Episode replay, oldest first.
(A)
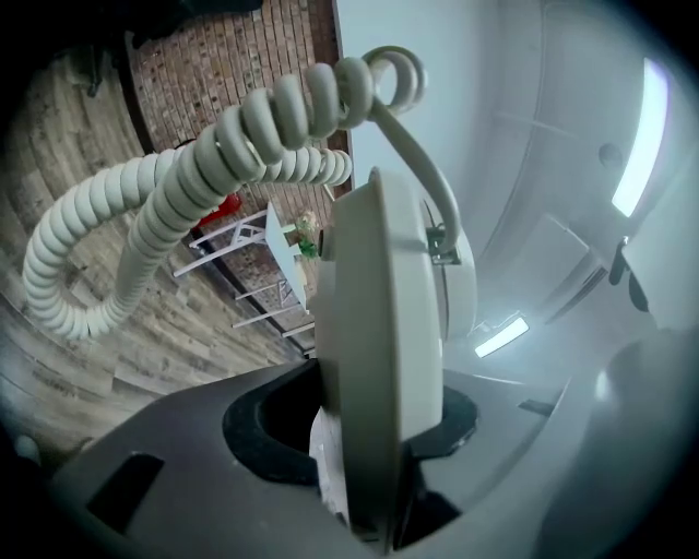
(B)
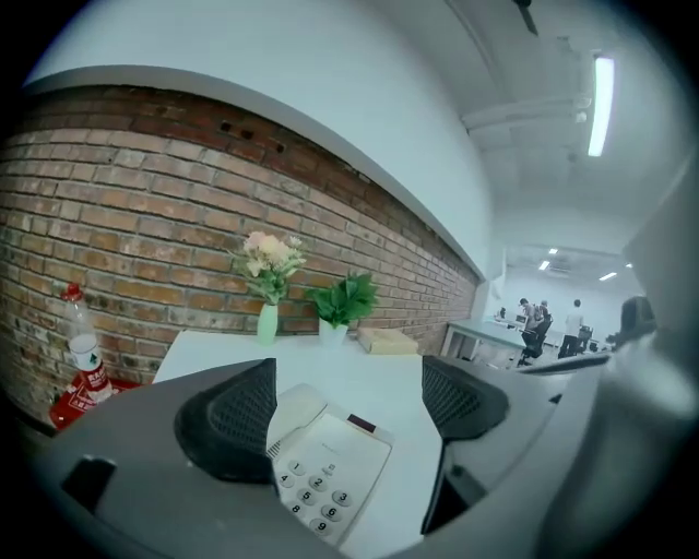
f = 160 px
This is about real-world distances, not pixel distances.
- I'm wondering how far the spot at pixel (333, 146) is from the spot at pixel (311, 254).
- 0.40 meters
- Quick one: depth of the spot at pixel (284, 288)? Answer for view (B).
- 0.43 meters
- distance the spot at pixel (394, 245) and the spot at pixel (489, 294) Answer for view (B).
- 2.65 meters
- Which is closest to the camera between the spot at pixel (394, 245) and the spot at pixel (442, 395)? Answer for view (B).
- the spot at pixel (442, 395)
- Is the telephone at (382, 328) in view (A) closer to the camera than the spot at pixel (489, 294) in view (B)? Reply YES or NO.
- YES
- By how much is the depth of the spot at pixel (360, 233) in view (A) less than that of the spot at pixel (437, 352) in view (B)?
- 1.59 meters
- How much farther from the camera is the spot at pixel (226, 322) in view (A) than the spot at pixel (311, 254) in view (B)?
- 0.82 meters
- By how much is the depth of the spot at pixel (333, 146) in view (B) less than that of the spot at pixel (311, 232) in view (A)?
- 1.06 meters
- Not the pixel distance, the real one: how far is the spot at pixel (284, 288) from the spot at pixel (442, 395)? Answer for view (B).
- 0.43 meters
